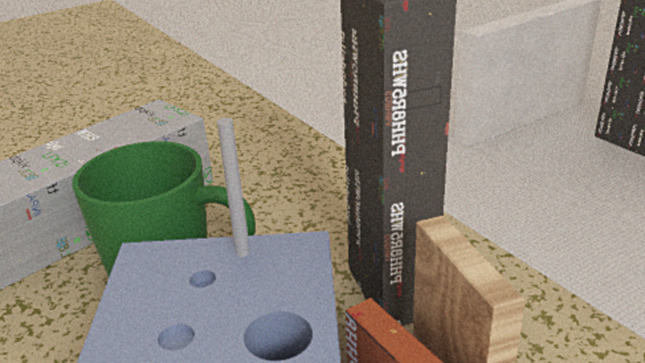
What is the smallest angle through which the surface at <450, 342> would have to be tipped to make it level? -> 90 degrees
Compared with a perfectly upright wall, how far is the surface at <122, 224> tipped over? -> 4 degrees
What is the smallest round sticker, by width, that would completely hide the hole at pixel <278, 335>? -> 1 inch
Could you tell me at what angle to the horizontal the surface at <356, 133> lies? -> 90 degrees
